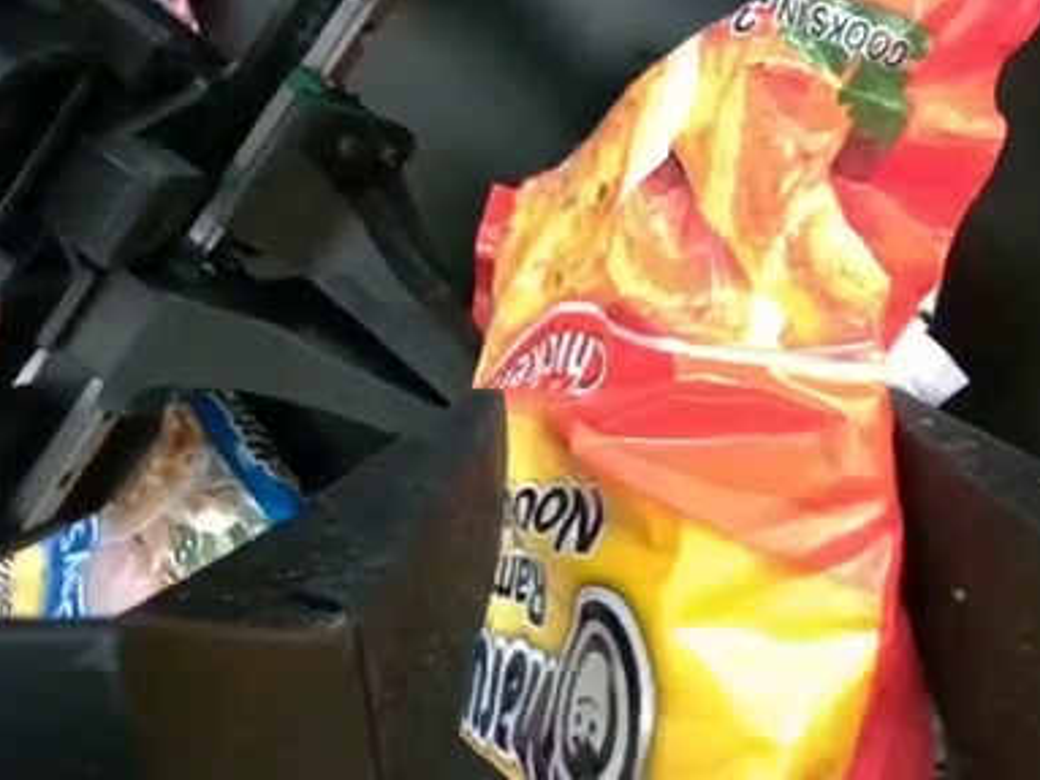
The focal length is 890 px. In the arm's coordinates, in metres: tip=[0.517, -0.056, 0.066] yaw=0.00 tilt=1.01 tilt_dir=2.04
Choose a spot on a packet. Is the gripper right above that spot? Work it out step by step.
Packet: pixel (704, 346)
Spot straight below the gripper: (703, 434)
Gap right in the picture ≈ 0.007 m
Gap up in the picture ≈ 0.006 m
Picture right, in the arm's axes = (cos(yaw), sin(yaw)) = (cos(0.00), sin(0.00)) = (1.000, 0.000)
Picture up, in the arm's axes = (-sin(yaw), cos(yaw)) = (0.000, 1.000)
Move = gap right × picture right + gap up × picture up = 0.007 × (1.000, 0.000) + 0.006 × (0.000, 1.000) = (0.007, 0.006) m
New position = tip + move = (0.517, -0.056) + (0.007, 0.006) = (0.524, -0.050) m
Length of the move = √(0.007² + 0.006²) = 0.009 m
Lined up (within 0.02 m)? 0.009 < 0.02, so yes
